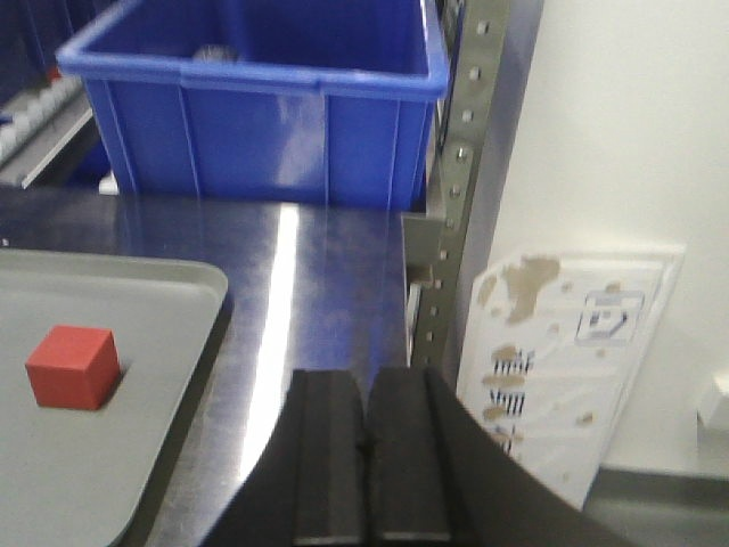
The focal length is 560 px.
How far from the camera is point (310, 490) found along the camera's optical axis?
7.9 centimetres

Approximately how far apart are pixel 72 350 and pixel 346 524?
0.305 meters

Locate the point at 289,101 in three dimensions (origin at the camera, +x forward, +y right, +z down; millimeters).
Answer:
(517, -69, -140)

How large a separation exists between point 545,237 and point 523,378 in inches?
10.35

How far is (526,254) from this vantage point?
2.744 ft

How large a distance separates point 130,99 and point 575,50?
1.689 ft

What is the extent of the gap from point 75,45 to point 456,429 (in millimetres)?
559

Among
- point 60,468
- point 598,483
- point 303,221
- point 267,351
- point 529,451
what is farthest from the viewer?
point 598,483

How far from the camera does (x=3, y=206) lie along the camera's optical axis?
0.533 metres

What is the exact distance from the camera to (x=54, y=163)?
638mm

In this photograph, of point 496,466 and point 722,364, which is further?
point 722,364

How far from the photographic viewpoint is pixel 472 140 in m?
0.672

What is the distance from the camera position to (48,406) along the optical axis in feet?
1.101

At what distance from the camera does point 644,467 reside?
1.115m

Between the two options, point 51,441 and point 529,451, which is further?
point 529,451

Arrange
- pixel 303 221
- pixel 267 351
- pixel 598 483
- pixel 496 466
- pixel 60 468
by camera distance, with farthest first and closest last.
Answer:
pixel 598 483
pixel 303 221
pixel 267 351
pixel 60 468
pixel 496 466

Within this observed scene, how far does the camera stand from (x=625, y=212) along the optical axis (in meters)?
0.809

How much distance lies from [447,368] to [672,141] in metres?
0.500

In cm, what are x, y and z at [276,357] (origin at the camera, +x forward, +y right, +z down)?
(38.8, -6.1, 7.1)

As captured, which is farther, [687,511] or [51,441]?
[687,511]

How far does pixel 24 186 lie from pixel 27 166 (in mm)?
37

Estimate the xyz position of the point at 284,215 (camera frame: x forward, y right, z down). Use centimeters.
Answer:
(55.4, -8.0, -3.9)

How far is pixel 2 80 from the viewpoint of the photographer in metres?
0.745
